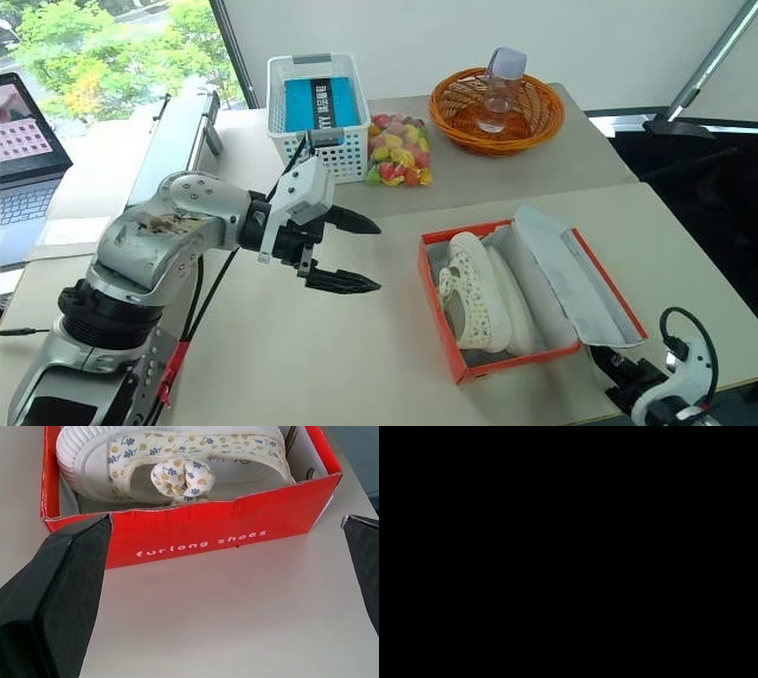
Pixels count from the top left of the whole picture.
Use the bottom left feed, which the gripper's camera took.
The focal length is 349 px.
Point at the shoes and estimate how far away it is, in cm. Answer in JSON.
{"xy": [175, 460], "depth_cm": 25.8}
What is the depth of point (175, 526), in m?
0.242
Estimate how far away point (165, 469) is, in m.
0.253
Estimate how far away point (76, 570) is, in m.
0.073
